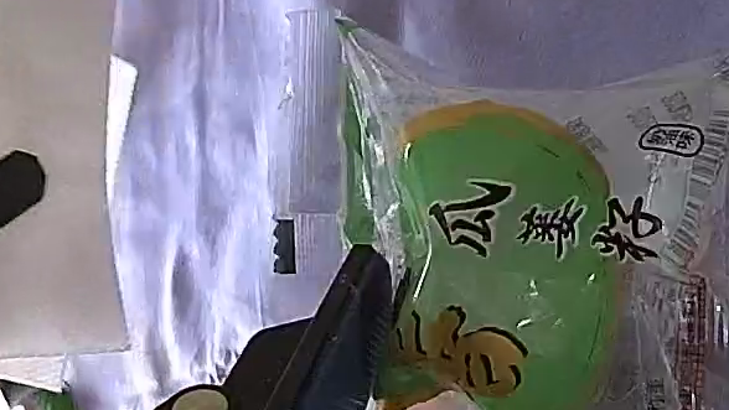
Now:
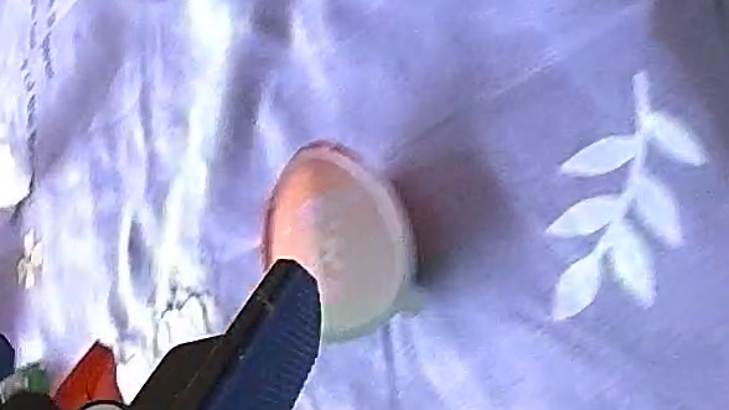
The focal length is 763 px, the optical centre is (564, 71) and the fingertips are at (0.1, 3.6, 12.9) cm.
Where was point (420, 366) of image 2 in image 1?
out of view
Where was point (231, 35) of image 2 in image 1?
[317, 27]
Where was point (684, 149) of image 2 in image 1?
out of view
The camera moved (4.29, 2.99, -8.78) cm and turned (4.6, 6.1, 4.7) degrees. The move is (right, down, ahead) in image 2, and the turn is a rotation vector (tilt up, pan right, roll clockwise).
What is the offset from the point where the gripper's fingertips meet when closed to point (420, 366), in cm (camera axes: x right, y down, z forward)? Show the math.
Same point in image 1: out of view, so can't triangulate
Estimated depth ≈ 23.9 cm
Right of the camera ≈ -4.8 cm
Down from the camera ≈ 9.9 cm
From the fingertips = (right, down, depth) - fingertips = (-4.8, 9.9, 23.9) - (0.1, 3.6, 12.9) = (-4.9, 6.3, 11.0) cm
Between the fingers? no
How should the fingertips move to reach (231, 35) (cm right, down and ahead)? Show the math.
Same point in image 1: (317, 27)
Lens distortion: large, but it mostly cancels out here
With the camera's turn undone = (317, 27) rotated by (-4.6, -6.1, -4.7) degrees = (223, 112)
Disparity in y = 112 - 35 = 77 px
Pixels from centre = 112 - 71 = 41 px
Depth = (focal length · move down - pixels from centre · move ahead) / disparity = (763 · 2.99 - 41 · (-8.78)) / 77 = (2281.37 - (-359.98)) / 77 = 2641.35 / 77 = 34.3 cm
Right of the camera ≈ -16.1 cm
Down from the camera ≈ -1.8 cm
From the fingertips = (right, down, depth) - fingertips = (-16.1, -1.8, 34.3) - (0.1, 3.6, 12.9) = (-16.2, -5.4, 21.4) cm
Between the fingers? no
